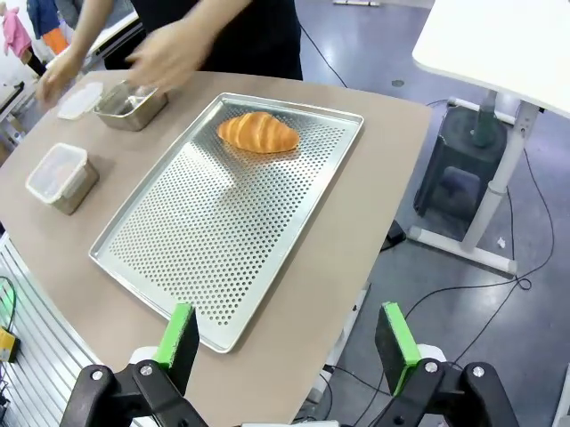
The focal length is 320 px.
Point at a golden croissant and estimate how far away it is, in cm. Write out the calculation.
Location: (258, 132)
Edge pixels: (258, 111), (258, 153)
Apparent size = 153 - 111 = 42 px
Real size ~ 6.7 cm
Depth = focal length * real size / apparent size = 320 * 6.7 / 42 = 51.0 cm
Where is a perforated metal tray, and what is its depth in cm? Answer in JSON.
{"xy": [222, 231], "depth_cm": 44.1}
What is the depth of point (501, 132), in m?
0.98
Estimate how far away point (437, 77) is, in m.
1.88
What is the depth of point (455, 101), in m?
1.69
